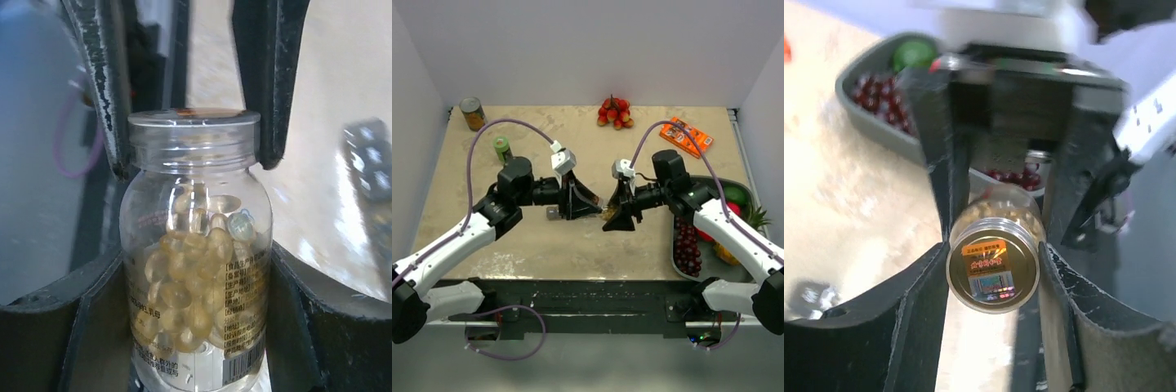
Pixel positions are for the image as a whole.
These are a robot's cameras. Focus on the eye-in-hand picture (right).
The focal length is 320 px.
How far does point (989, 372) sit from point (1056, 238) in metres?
0.26

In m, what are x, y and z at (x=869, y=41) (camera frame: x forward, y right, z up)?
(0.630, -0.210, 0.295)

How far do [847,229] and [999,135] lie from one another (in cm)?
29.6

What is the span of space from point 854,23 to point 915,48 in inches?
8.99

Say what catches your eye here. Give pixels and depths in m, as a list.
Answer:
- fruit tray (900,137): 0.440 m
- lid (992,268): 0.133 m

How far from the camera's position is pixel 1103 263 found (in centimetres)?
48.3

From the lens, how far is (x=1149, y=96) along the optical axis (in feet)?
1.28

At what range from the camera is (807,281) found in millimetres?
363

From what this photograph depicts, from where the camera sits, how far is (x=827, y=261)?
0.38 meters

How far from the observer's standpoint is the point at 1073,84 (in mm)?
134

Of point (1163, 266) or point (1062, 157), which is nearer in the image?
point (1062, 157)

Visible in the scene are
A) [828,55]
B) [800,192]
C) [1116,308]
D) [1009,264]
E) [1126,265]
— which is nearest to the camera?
[1116,308]

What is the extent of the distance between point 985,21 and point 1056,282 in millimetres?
107

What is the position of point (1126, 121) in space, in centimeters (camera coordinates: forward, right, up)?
(41.3, 19.9, 10.1)

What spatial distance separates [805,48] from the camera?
0.57m

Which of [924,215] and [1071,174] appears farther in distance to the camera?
[924,215]

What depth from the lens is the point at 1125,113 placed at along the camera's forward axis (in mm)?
129

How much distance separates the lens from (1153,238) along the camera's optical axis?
544mm
